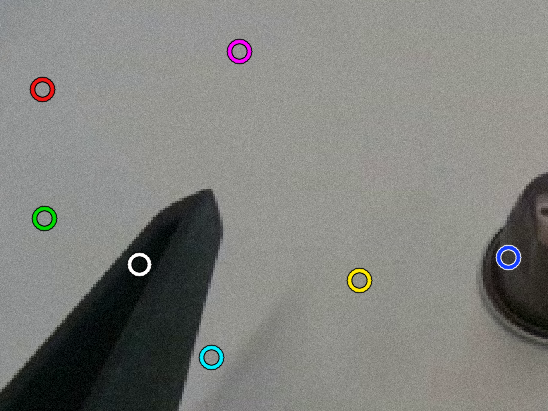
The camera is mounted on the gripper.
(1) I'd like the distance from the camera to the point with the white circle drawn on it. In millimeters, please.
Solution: From the lens, the point with the white circle drawn on it is about 106 millimetres away.
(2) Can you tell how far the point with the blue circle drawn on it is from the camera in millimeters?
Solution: From the viewpoint of this photo, the point with the blue circle drawn on it is 146 millimetres away.
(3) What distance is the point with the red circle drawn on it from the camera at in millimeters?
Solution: The image puts the point with the red circle drawn on it at a depth of 232 millimetres.
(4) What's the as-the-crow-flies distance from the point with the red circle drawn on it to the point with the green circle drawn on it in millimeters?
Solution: distance from the point with the red circle drawn on it to the point with the green circle drawn on it is roughly 49 millimetres
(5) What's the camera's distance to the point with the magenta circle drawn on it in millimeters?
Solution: The point with the magenta circle drawn on it is at a depth of 227 millimetres.
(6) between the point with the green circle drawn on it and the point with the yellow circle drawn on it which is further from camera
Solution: Out of the point with the green circle drawn on it and the point with the yellow circle drawn on it, the one further from the camera is the point with the green circle drawn on it.
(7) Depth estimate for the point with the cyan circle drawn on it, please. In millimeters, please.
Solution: The camera depth at the point with the cyan circle drawn on it is 166 millimetres.
